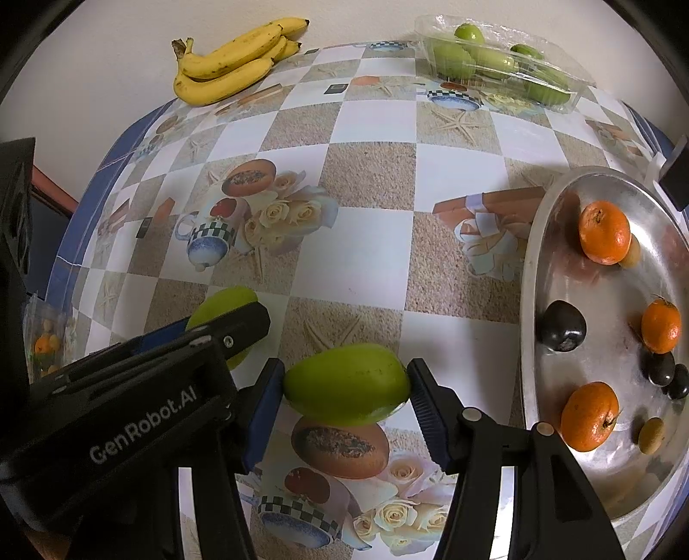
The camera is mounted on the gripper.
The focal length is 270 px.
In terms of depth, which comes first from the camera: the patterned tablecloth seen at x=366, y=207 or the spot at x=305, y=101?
patterned tablecloth seen at x=366, y=207

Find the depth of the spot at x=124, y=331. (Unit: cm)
18.2

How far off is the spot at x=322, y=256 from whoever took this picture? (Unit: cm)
15.5

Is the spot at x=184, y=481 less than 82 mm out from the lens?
Nope

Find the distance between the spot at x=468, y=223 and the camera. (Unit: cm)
14.0

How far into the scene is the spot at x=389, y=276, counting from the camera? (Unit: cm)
14.3

